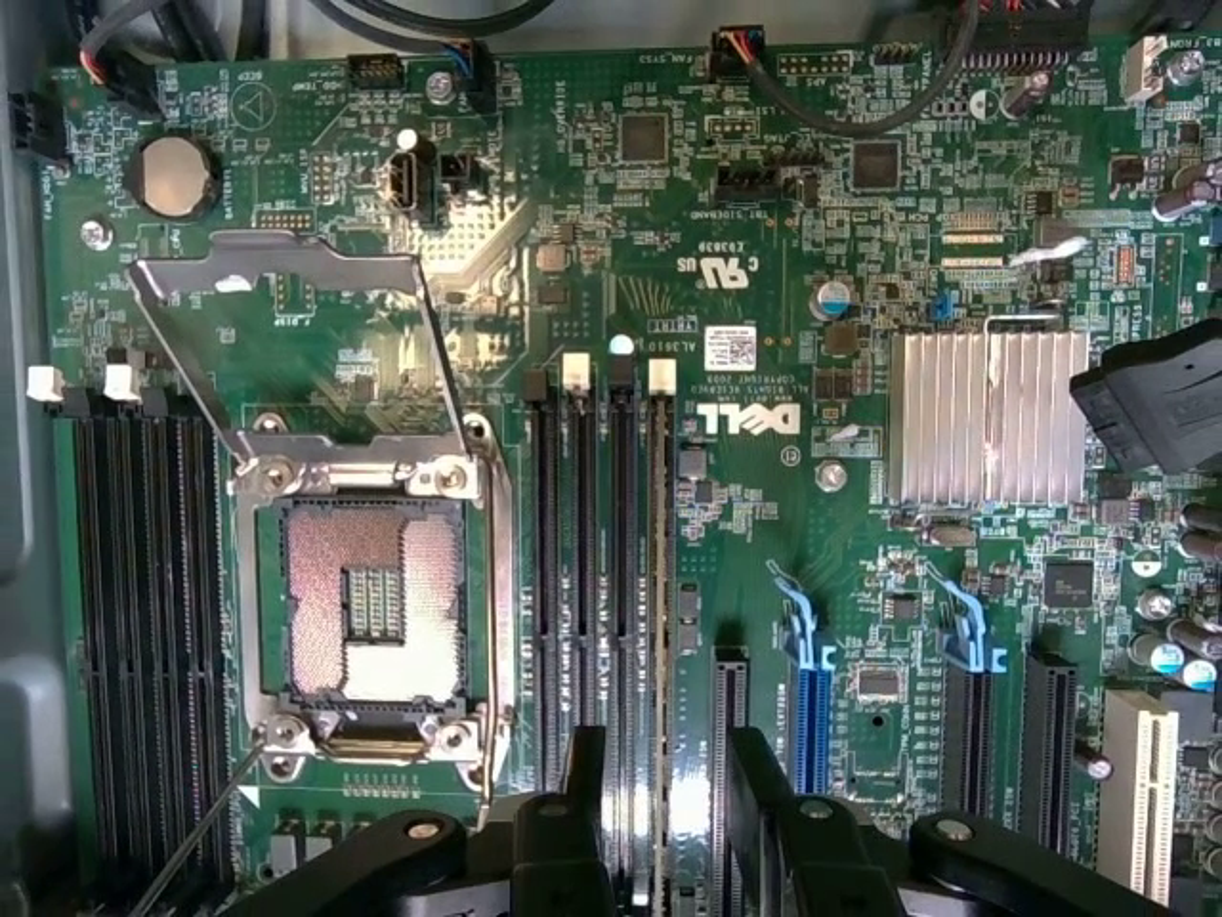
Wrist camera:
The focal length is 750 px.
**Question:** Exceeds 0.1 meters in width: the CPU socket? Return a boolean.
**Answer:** false

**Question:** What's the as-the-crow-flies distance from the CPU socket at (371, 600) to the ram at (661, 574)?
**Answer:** 0.079 meters

